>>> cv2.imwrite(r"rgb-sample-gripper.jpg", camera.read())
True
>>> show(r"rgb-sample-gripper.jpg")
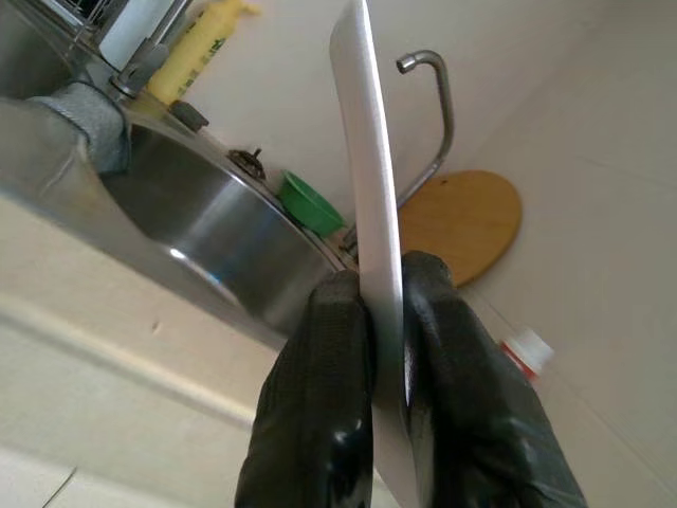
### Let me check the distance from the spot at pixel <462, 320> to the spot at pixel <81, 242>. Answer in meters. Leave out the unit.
0.24

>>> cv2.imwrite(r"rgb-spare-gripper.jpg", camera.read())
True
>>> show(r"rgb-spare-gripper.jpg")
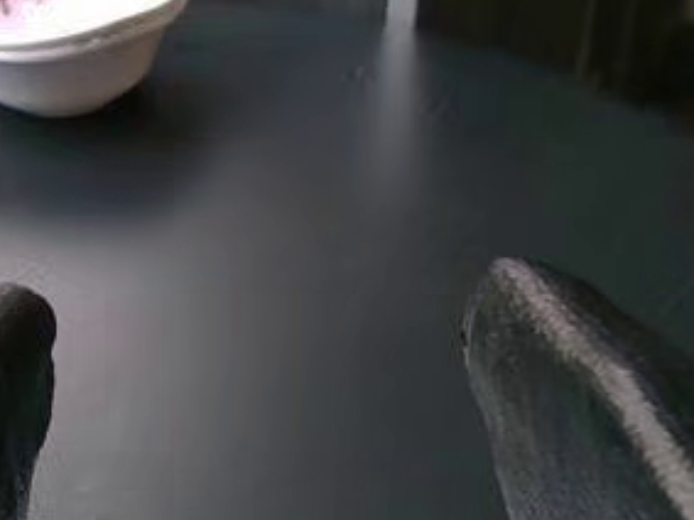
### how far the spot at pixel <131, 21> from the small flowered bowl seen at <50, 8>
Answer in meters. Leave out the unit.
0.11

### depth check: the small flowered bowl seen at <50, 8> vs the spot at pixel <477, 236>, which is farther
small flowered bowl seen at <50, 8>

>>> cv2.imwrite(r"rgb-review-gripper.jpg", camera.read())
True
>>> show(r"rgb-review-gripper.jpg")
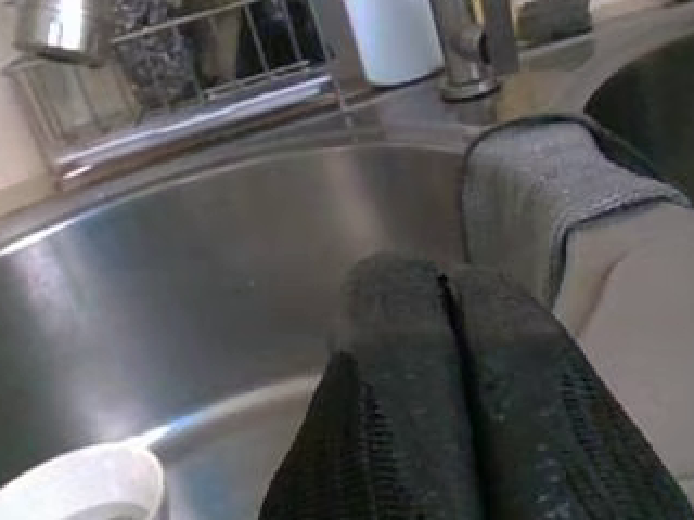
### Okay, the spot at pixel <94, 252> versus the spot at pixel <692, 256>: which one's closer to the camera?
spot at pixel <692, 256>

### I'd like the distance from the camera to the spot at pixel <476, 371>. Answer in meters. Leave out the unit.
0.07

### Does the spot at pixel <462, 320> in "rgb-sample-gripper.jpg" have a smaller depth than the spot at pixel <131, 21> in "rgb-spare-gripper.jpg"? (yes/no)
Yes.

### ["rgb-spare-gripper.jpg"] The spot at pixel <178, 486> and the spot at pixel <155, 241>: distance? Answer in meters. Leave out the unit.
0.13

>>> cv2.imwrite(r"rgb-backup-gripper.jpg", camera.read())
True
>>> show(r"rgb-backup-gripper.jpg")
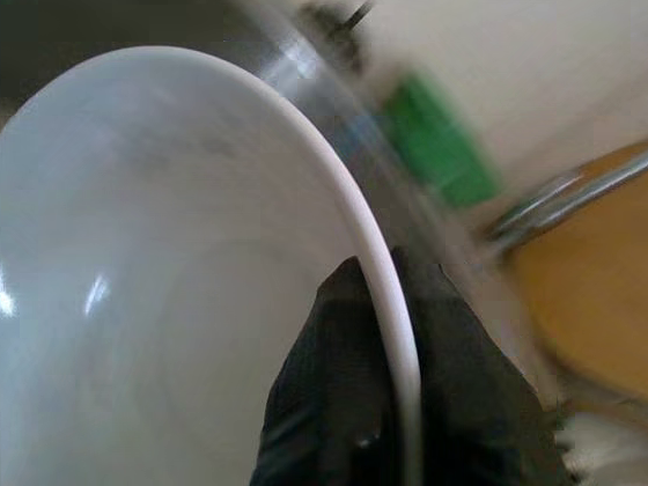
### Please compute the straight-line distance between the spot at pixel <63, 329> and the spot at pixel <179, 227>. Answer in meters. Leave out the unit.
0.05

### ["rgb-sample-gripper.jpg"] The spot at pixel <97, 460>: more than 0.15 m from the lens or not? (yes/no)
Yes.

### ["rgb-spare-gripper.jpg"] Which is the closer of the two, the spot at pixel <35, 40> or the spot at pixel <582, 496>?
spot at pixel <582, 496>

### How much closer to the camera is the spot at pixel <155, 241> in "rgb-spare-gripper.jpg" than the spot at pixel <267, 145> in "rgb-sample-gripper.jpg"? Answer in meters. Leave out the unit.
0.37

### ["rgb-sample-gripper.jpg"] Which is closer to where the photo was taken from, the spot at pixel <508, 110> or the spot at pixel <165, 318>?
spot at pixel <165, 318>

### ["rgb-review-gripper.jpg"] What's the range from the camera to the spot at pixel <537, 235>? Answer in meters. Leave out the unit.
0.36

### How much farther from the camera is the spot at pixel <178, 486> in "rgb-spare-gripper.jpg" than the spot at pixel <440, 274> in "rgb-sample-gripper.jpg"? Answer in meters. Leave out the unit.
0.19

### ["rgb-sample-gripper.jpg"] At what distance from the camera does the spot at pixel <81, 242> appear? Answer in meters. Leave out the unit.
0.24

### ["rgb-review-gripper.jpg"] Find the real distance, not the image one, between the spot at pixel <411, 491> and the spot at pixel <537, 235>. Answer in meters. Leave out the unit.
0.31

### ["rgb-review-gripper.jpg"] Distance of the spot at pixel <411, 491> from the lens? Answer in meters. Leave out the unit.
0.06

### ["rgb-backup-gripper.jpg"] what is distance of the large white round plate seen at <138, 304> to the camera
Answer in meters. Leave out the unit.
0.14

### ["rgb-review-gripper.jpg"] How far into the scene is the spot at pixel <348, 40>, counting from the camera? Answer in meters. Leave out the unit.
0.59

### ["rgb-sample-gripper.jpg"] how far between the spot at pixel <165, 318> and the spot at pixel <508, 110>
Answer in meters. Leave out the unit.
0.81

